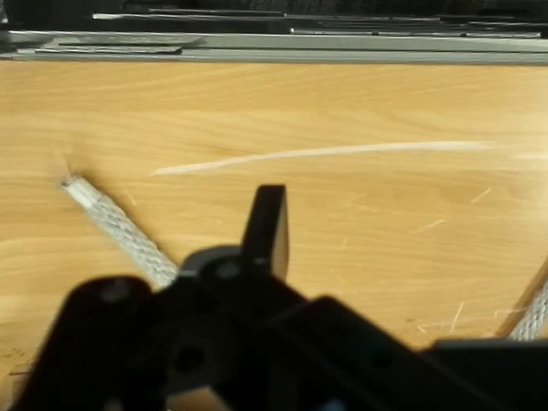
[request] Tell me the distance from the viewpoint to the spot at 11,64. Report lengths in cm.
[reply] 38.7 cm
[request] camera to the spot at 404,285 distance pls
Report lengths in cm.
[reply] 43.1 cm
[request] What's the length of the vector from the spot at 506,29 to the spot at 270,179, in cm?
[reply] 20.1 cm
[request] Q: distance between the spot at 369,168 and the spot at 404,285, in cm?
[reply] 9.6 cm
[request] Depth reading at the spot at 502,190, in cm?
[reply] 40.3 cm
[request] From this vantage point, how far off is the spot at 270,179, in cm?
[reply] 40.6 cm
